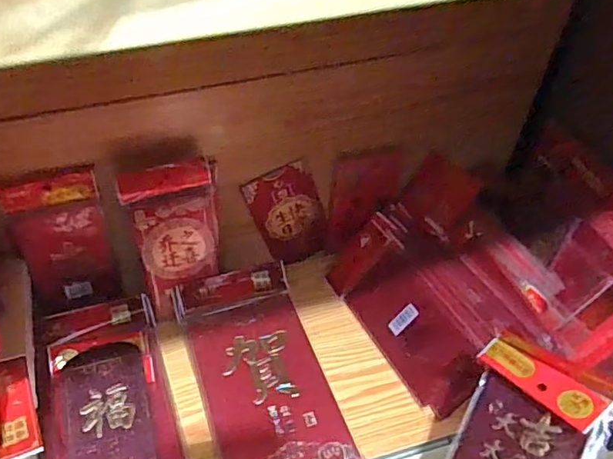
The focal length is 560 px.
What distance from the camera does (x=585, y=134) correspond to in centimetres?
68.5

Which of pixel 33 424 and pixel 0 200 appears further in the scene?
pixel 0 200

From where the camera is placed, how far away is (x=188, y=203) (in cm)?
60.1

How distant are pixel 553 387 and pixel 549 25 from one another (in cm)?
40.5

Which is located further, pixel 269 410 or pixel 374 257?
pixel 374 257

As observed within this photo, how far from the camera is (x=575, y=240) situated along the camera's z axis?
0.65m

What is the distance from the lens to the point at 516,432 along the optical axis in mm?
480

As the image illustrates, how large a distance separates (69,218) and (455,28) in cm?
47.6

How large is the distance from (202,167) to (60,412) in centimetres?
28.9

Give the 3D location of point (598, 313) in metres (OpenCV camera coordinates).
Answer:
(0.305, 0.090, 0.618)

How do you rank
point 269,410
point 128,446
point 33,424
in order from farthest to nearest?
point 269,410
point 128,446
point 33,424

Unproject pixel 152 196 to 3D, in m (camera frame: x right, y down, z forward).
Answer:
(-0.163, -0.035, 0.581)

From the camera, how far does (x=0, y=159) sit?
0.52 meters

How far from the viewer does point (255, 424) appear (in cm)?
55.6

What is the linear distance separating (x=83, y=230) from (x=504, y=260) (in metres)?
0.48

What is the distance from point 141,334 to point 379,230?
0.31 meters

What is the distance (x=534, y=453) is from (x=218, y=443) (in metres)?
0.29

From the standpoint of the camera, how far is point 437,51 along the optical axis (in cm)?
67.5

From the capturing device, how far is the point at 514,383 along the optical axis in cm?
49.0

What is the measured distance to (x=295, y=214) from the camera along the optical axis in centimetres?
70.8

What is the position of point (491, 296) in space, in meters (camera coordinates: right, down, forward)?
(0.199, 0.074, 0.629)

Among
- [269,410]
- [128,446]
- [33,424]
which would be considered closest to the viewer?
[33,424]

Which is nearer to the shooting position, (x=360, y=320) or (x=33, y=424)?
(x=33, y=424)
